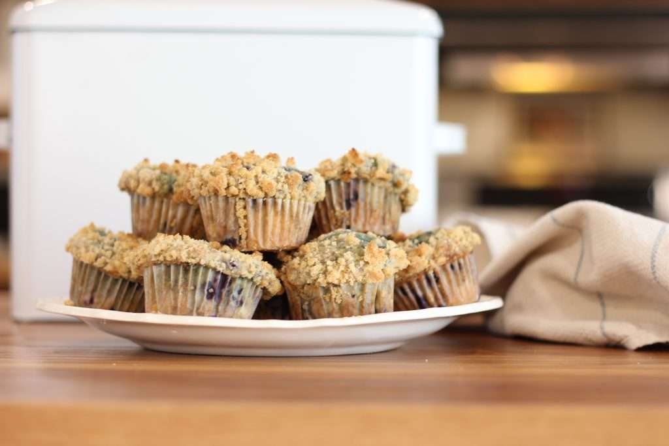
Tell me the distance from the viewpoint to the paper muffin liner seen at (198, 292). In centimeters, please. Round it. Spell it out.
Sixty-one centimetres

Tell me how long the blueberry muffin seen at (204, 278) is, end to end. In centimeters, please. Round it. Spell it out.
Seven centimetres

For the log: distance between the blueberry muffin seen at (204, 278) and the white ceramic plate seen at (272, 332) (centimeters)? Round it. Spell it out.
Four centimetres

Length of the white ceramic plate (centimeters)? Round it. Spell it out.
Twenty-two centimetres

